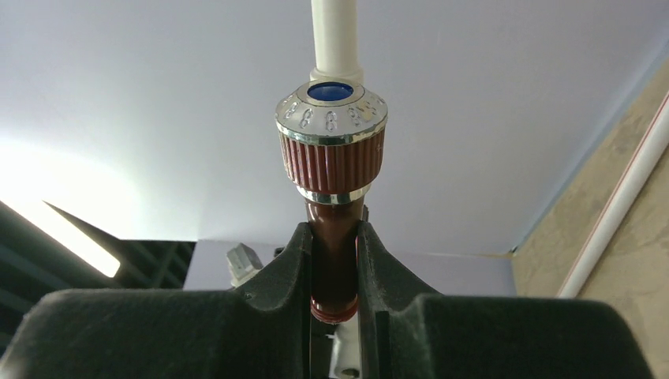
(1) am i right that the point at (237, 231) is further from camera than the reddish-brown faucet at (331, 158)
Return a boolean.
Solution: true
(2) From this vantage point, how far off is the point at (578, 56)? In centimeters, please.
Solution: 46.1 cm
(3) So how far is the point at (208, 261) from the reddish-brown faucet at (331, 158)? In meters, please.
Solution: 0.988 m
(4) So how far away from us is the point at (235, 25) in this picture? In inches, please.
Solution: 18.3 in
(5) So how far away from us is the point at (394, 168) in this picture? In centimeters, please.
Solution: 69.6 cm
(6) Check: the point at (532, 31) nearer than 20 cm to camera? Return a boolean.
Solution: false
